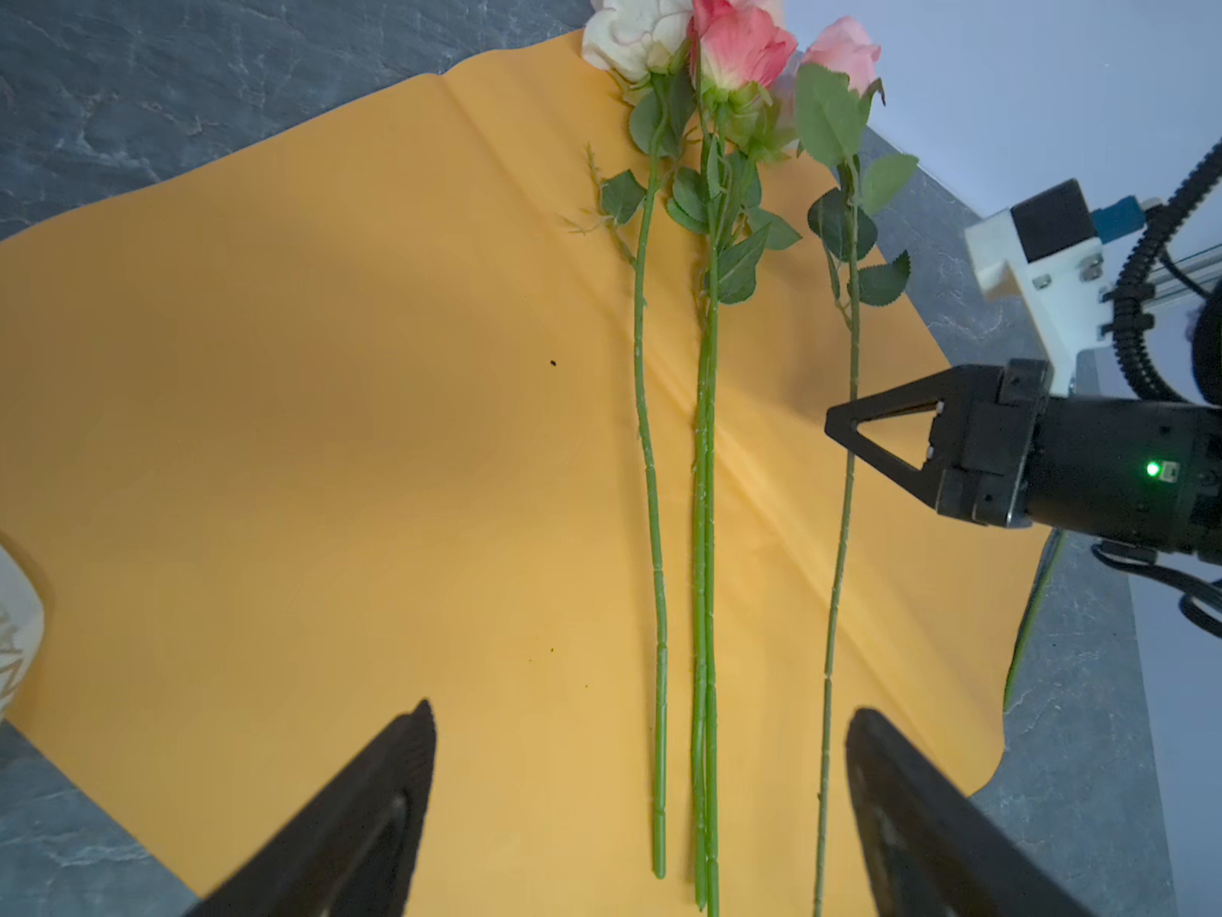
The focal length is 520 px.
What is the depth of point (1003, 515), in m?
0.21
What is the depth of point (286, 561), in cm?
20.8
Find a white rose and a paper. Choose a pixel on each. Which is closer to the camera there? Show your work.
White rose: at (635, 33), depth ≈ 31.6 cm
Paper: at (269, 396), depth ≈ 21.6 cm
Depths: 21.6 < 31.6
Answer: paper
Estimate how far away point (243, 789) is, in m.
0.19
